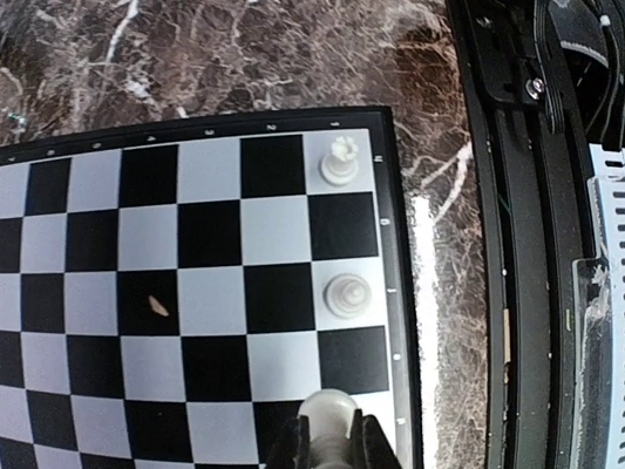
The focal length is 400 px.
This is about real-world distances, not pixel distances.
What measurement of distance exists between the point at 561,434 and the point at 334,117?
22.1cm

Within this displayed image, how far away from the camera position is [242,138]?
194 mm

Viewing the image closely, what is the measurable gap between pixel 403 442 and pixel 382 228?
0.103 m

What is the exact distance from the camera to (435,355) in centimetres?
19.3

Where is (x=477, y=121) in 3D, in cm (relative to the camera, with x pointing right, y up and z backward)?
(9.6, 6.6, -21.5)

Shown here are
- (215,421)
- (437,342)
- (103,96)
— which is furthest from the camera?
(103,96)

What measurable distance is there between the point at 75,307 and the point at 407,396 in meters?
0.168

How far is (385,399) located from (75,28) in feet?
0.993

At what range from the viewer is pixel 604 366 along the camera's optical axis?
0.188m

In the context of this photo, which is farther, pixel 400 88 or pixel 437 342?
pixel 400 88

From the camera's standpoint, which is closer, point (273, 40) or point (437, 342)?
point (437, 342)

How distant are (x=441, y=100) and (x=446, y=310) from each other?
119mm

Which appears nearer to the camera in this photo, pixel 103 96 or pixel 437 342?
pixel 437 342

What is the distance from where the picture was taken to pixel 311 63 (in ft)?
0.722

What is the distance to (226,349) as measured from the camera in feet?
0.577

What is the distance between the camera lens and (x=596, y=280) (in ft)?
0.626

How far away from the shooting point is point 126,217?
186 millimetres

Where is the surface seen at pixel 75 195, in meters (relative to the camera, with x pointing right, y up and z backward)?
(-0.126, 0.020, -0.188)

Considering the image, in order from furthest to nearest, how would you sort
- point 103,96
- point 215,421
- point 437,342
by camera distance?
point 103,96
point 437,342
point 215,421

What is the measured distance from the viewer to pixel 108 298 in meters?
0.179

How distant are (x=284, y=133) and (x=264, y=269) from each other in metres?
0.067

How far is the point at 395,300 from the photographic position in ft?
0.594

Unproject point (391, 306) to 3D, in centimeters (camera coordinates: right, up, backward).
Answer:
(3.6, -3.3, -18.0)
